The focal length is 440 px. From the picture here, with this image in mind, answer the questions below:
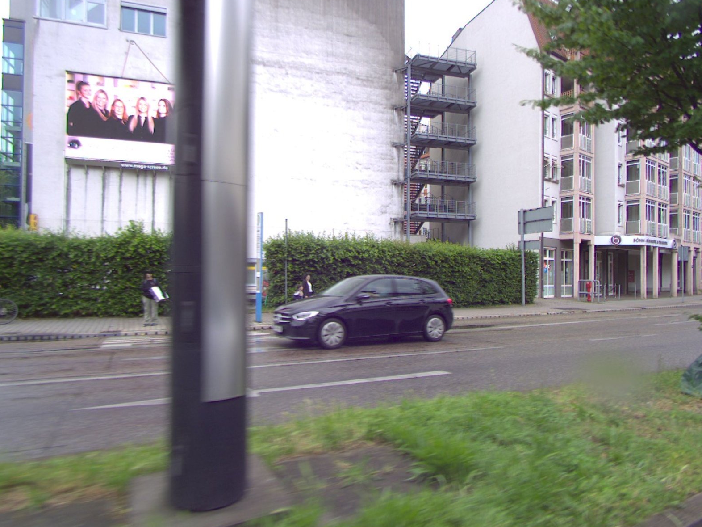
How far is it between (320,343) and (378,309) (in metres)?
1.45

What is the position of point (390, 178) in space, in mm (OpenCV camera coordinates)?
(3144, -6452, 34817)

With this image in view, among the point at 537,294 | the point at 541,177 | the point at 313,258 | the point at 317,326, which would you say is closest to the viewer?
the point at 317,326

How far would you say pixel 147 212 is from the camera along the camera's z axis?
96.8ft

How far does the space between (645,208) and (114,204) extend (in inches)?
1480

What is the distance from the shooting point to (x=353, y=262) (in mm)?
18123

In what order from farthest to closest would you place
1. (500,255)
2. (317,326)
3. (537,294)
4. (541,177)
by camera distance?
(541,177) → (537,294) → (500,255) → (317,326)

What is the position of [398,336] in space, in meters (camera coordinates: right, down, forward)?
(1.16, 1.72, 10.78)

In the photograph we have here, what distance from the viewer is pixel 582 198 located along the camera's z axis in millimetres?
30892

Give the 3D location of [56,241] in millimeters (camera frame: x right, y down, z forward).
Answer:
(-9167, -658, 13568)

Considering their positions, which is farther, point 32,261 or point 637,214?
point 637,214

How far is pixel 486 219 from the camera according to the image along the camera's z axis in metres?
34.0

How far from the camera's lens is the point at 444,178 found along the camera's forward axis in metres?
35.3

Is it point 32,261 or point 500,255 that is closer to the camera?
point 32,261

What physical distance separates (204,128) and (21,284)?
16.4m

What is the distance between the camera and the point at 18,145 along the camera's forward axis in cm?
3539

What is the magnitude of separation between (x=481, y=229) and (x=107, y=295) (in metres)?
27.6

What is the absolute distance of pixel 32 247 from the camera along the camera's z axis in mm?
13421

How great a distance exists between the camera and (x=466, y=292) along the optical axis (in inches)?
832

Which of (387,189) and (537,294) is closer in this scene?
(537,294)

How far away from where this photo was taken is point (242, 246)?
2412 mm

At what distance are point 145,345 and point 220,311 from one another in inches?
471

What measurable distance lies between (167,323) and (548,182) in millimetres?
26760
